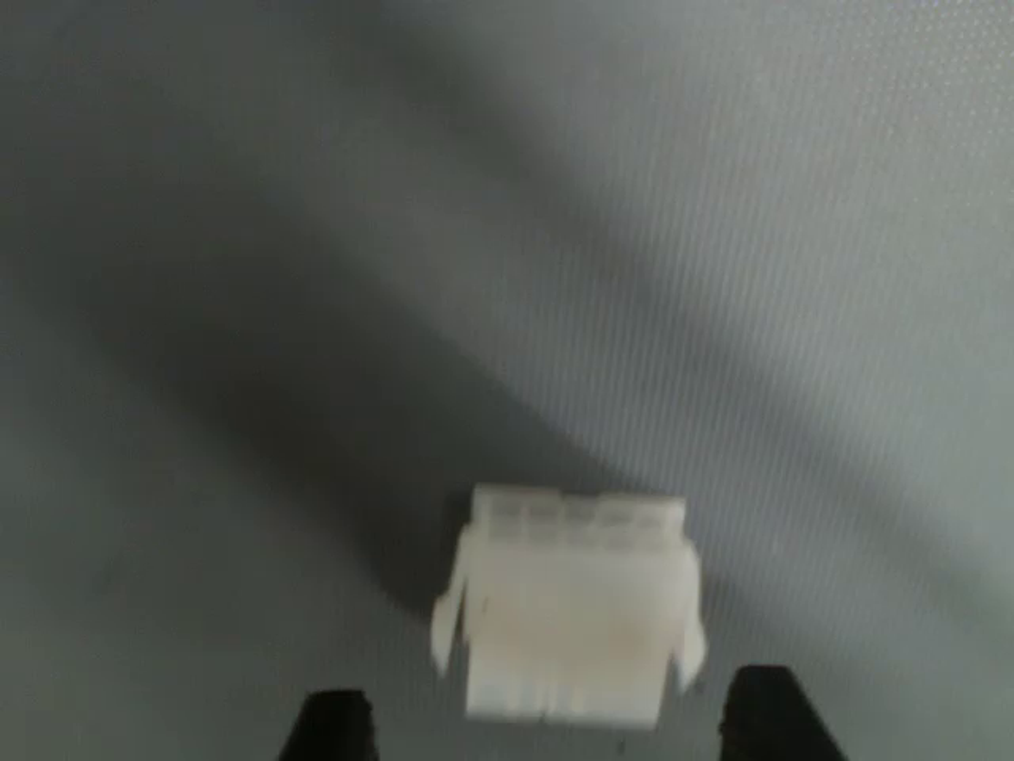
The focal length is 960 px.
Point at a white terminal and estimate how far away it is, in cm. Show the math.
Location: (569, 612)
Opposite edges: (564, 722), (578, 496)
Size in the image = √((578 − 564)² + (722 − 496)²) = 226 px
Actual size ≈ 2.7 cm
Depth = focal length × actual size / size in the image = 960 × 2.7 / 226 = 11.5 cm
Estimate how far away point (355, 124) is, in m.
0.092
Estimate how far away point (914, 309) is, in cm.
10.1
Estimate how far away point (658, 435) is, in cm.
10.8
